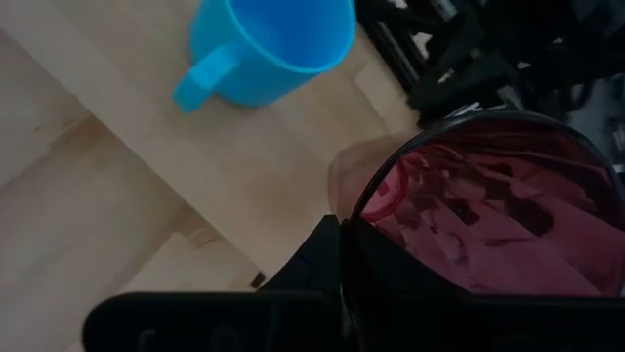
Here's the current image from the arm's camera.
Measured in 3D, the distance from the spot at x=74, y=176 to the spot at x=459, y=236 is 0.351 metres.
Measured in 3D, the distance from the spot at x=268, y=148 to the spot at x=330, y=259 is 0.213 metres.
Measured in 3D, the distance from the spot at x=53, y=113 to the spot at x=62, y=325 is 0.205 metres.
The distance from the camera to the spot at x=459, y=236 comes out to 0.138 metres.
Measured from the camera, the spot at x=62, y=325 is 0.301 metres away.
